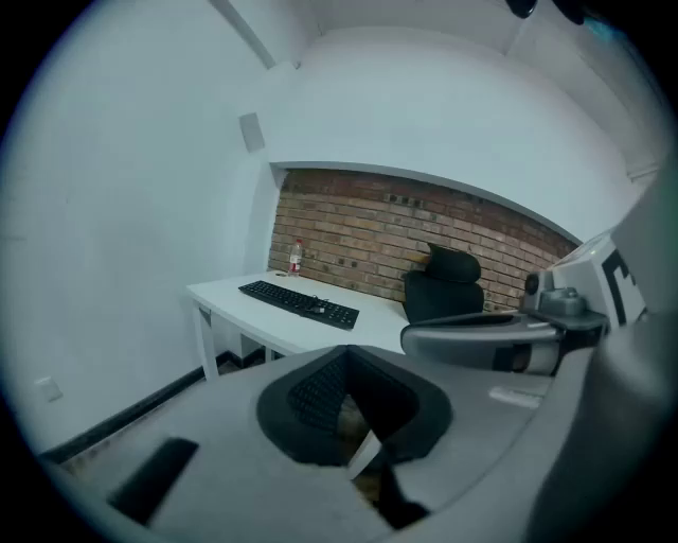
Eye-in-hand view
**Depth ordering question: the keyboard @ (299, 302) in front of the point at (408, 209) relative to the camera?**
yes

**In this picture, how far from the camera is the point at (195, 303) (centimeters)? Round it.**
Roughly 45 cm from the viewpoint.

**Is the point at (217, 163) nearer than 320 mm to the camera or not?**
no

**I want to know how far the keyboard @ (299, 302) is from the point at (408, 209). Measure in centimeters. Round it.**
It comes to 74 cm.

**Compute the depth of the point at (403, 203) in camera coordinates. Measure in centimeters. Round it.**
The point at (403, 203) sits about 82 cm away.

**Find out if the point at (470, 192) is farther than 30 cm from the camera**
yes

